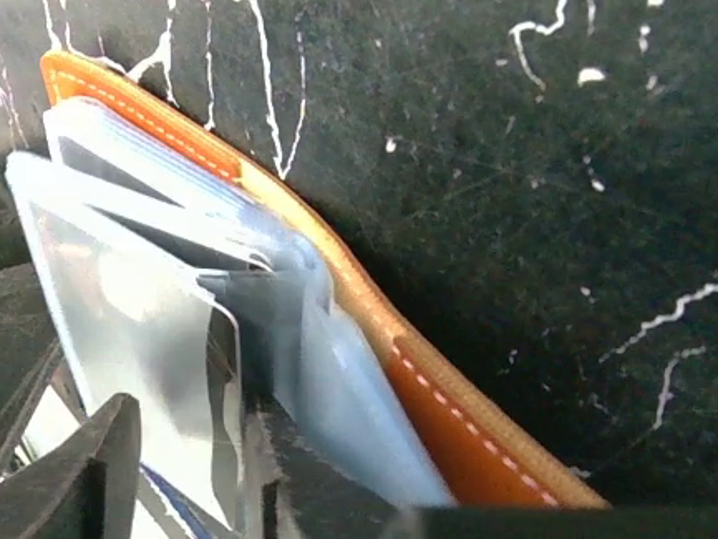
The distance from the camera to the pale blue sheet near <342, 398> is 10.8 cm.
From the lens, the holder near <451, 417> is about 10.1 cm away.
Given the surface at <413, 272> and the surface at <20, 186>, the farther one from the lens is the surface at <20, 186>.
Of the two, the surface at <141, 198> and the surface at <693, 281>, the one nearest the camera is the surface at <693, 281>.
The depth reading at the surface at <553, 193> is 8.5 cm.
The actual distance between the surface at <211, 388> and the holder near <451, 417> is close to 5.0 cm.
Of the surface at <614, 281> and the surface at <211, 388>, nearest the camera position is the surface at <614, 281>.
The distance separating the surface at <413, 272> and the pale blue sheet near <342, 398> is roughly 2.1 cm.
